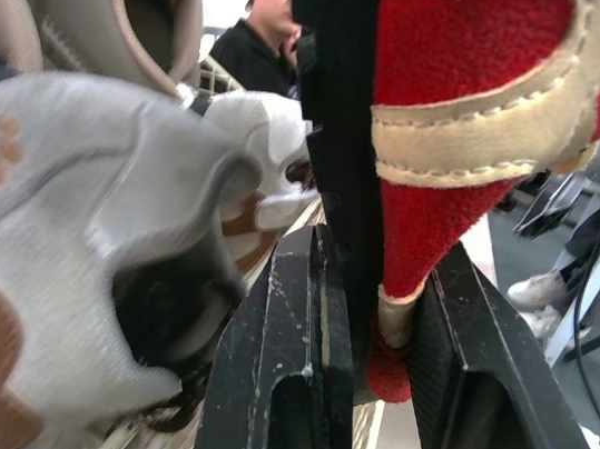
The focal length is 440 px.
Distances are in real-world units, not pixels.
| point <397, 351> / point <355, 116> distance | 4.3 centimetres |
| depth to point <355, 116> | 6.0 centimetres |
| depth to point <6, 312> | 8.8 centimetres |
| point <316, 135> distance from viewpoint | 6.4 centimetres |
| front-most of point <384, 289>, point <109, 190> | point <384, 289> |
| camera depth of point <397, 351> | 7.9 centimetres |
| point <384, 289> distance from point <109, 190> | 5.9 centimetres |
